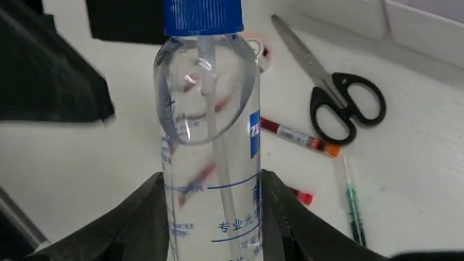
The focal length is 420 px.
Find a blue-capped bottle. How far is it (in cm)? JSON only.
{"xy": [206, 74], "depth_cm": 11.4}
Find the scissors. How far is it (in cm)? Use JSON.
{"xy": [331, 87], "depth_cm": 37.8}
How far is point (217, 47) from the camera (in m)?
0.115
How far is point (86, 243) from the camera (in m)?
0.084
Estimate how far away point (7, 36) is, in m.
0.116
